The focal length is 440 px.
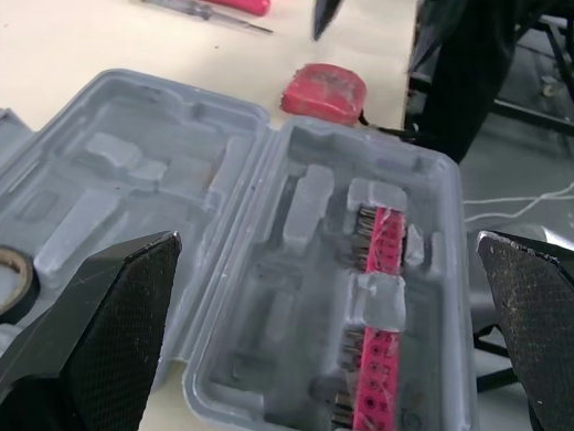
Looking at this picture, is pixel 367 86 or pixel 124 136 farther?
pixel 367 86

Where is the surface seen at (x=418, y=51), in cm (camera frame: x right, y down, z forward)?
(9.5, -11.9, 30.9)

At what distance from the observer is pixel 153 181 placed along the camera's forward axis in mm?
247

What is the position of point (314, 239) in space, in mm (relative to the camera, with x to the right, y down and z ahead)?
(15, 13, 239)

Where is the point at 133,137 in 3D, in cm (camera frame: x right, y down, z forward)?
(-9.8, -5.0, 27.3)

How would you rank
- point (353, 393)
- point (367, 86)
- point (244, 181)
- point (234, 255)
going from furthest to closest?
1. point (367, 86)
2. point (244, 181)
3. point (234, 255)
4. point (353, 393)

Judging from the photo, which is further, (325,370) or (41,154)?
(41,154)

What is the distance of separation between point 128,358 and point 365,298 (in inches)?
6.21

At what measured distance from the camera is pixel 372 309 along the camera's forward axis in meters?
0.210

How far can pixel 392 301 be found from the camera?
0.697 ft

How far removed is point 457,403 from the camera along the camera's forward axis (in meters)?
0.187

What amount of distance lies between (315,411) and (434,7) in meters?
0.279

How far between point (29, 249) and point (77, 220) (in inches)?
1.01

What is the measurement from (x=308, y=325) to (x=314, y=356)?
0.015 m

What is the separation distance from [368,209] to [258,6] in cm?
26.8

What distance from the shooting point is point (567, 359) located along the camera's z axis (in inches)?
2.73

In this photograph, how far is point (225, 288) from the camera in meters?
0.201

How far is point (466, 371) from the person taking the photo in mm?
193

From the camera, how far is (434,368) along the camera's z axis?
205mm

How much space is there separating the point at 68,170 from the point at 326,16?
215 mm

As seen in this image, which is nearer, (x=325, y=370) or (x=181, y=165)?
(x=325, y=370)

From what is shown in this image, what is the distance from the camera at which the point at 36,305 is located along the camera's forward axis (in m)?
0.193

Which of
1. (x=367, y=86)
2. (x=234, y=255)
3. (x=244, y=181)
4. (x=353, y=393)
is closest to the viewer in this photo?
(x=353, y=393)
